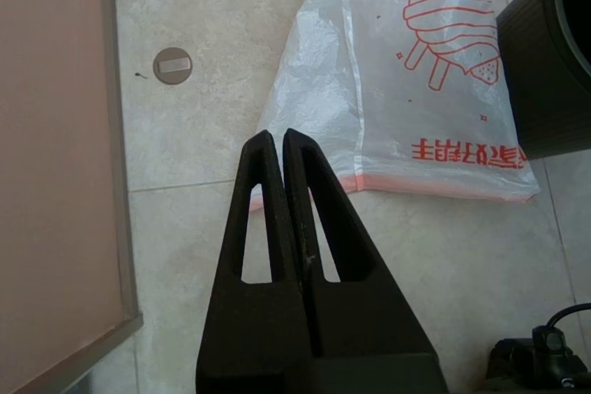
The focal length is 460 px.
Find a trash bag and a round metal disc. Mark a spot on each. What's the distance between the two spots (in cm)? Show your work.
Trash bag: at (388, 88), depth ≈ 57.7 cm
Round metal disc: at (171, 66), depth ≈ 69.8 cm
Difference across the image ≈ 29.7 cm
Depth difference = 69.8 - 57.7 = 12.1 cm
Total distance = sqrt(difference across the image^2 + depth difference^2) = sqrt(29.7^2 + 12.1^2) = 32.1 cm
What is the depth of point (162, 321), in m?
0.626
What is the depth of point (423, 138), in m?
0.575
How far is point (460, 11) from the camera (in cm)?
50.1
